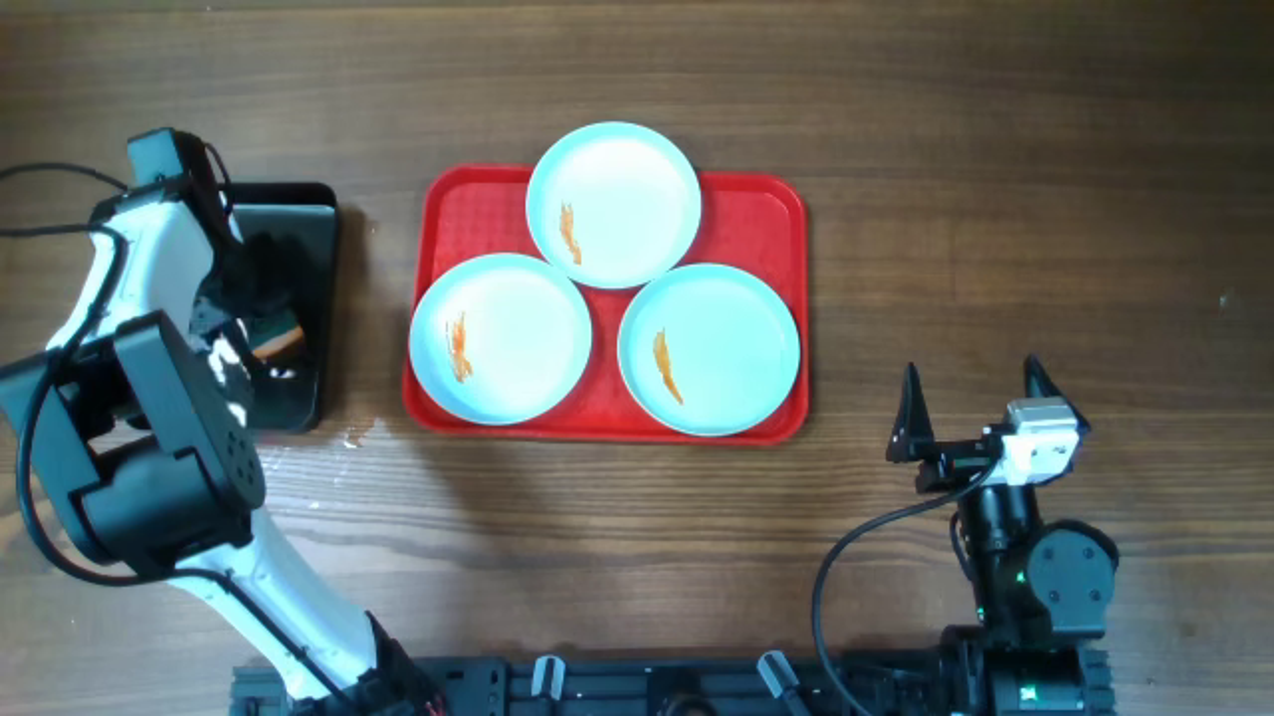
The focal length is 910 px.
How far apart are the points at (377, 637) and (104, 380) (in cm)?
29.6
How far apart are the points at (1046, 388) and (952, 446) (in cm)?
9.9
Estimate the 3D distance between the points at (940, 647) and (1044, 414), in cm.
20.6
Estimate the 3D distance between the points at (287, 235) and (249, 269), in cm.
9.5
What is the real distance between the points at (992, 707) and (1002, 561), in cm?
10.2
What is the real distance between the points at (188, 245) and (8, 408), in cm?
18.8
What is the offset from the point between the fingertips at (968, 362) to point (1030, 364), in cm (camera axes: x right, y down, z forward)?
4.8, 0.2, -0.6
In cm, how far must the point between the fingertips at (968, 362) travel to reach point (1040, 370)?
5.4
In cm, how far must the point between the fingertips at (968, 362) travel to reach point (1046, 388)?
6.2
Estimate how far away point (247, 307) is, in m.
0.827
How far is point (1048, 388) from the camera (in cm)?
71.4
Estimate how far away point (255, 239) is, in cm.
84.5
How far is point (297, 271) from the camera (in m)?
0.863
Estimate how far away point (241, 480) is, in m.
0.513
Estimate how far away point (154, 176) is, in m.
0.721
